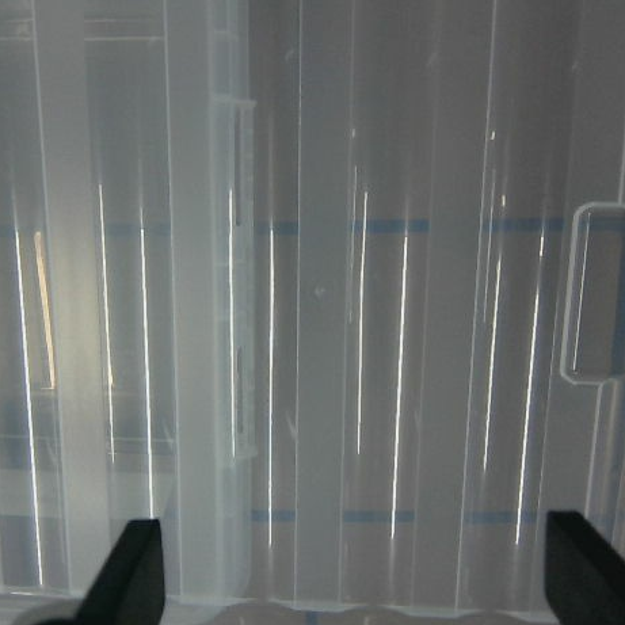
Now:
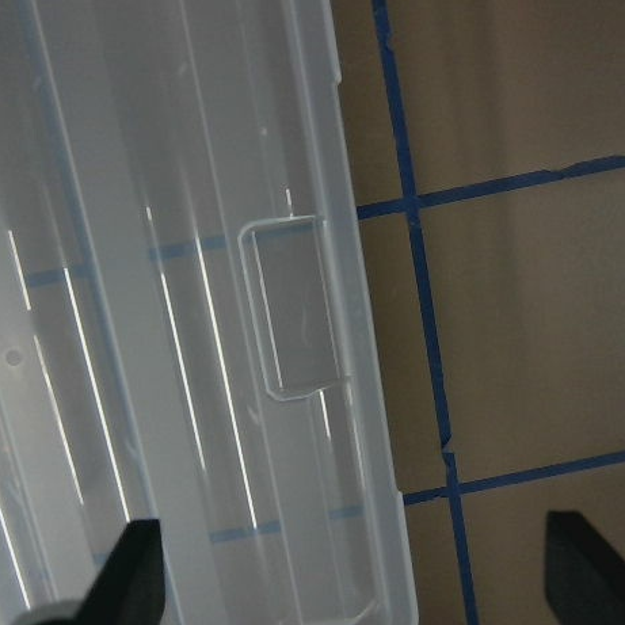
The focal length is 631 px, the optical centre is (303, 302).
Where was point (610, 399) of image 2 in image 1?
out of view
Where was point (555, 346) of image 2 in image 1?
out of view
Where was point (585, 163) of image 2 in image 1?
out of view
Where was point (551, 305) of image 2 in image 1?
out of view
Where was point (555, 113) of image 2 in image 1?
out of view
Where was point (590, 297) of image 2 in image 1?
out of view
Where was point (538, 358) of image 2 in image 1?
out of view
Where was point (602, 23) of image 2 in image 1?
out of view
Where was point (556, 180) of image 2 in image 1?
out of view
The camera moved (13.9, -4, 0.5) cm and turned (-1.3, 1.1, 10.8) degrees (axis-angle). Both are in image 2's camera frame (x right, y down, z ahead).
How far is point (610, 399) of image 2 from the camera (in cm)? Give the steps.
Same point in image 1: out of view, so can't triangulate
Depth ≈ 50.6 cm
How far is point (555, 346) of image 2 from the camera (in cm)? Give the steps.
Same point in image 1: out of view, so can't triangulate
Depth ≈ 49.5 cm
